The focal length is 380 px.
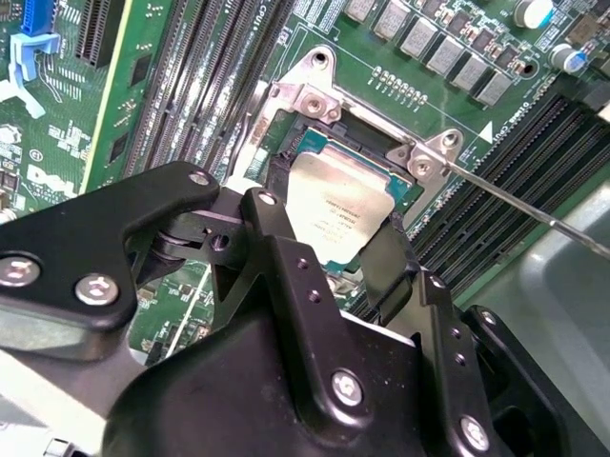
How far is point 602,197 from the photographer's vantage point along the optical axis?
0.149m

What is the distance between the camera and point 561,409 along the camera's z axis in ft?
0.293

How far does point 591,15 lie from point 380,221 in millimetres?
92

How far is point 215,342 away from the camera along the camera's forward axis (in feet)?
0.218

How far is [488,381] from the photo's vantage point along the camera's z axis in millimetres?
103

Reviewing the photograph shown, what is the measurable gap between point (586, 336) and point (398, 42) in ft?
0.398

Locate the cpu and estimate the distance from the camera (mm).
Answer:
(335, 202), 145 mm

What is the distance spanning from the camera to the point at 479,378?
0.275ft

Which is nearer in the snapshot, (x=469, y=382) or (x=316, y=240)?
(x=469, y=382)

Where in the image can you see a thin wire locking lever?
(515, 202)

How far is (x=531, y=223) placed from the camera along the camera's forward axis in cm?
15.5

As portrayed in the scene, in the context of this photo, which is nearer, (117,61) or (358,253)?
(117,61)

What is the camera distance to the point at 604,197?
0.148 meters

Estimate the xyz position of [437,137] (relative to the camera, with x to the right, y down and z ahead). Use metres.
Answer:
(0.049, -0.033, 0.139)

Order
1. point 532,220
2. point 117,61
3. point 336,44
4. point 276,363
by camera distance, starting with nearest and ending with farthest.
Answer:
point 276,363 < point 117,61 < point 336,44 < point 532,220

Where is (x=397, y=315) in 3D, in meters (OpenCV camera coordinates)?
(0.029, 0.027, 0.116)

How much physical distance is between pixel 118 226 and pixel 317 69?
85 millimetres

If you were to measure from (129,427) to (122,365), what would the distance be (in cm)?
1.4

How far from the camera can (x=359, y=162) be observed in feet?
0.460
